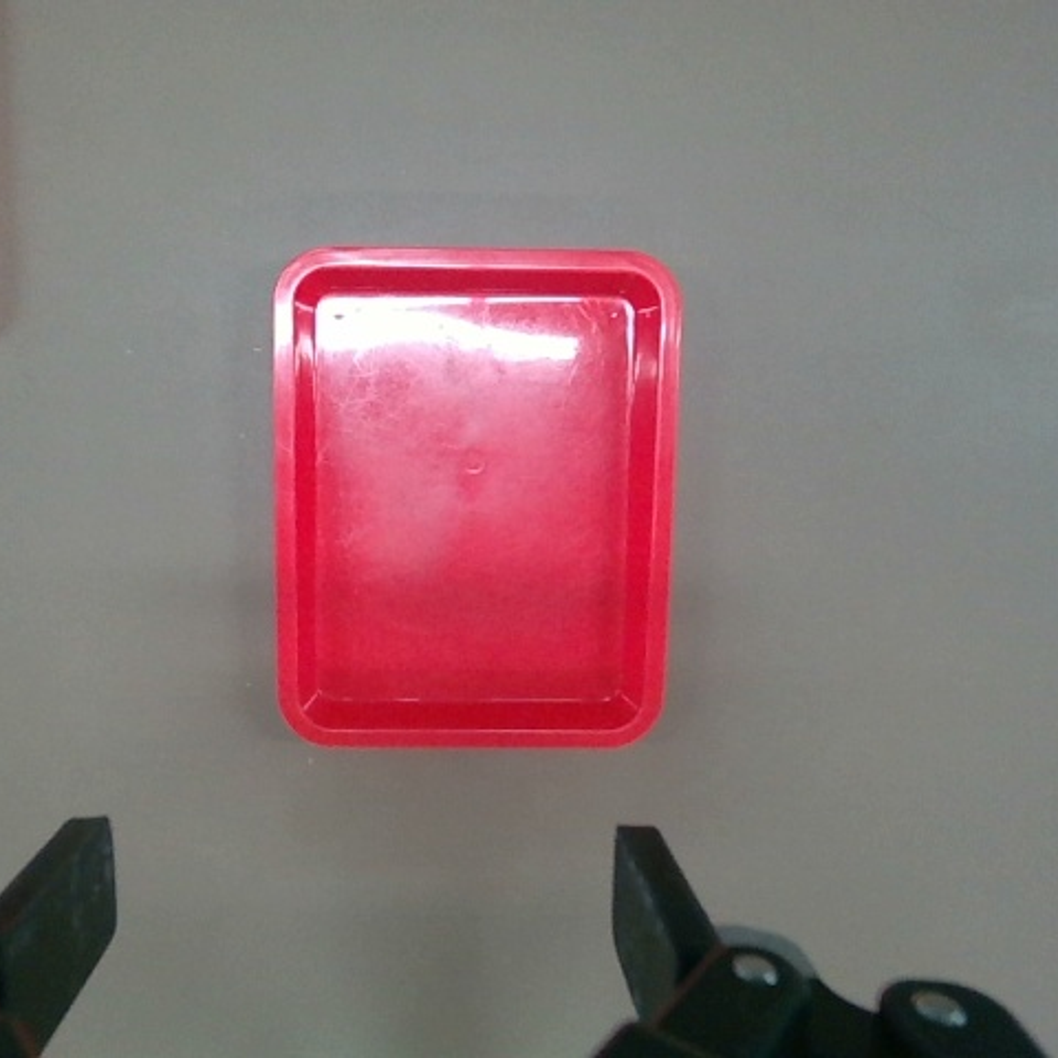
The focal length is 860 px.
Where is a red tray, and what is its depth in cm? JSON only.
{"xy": [479, 397], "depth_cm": 58.4}
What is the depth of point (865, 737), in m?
0.62
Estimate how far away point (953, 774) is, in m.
0.62
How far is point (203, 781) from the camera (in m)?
0.62
